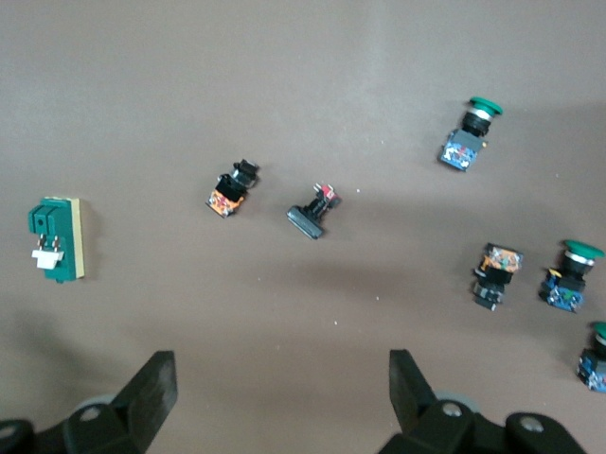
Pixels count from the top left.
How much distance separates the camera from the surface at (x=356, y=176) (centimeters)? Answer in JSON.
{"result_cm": 46.3}
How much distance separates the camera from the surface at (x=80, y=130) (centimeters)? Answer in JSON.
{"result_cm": 51.5}
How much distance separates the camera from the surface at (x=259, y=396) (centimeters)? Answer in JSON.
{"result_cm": 54.9}
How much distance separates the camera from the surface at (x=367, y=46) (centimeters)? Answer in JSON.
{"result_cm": 43.2}
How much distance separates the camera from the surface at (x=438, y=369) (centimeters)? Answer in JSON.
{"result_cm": 49.3}
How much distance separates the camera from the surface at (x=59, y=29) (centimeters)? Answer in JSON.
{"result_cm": 49.2}
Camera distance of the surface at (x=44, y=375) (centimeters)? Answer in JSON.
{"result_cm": 61.3}
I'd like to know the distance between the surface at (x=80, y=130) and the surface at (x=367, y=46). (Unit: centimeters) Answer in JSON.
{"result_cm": 40.9}
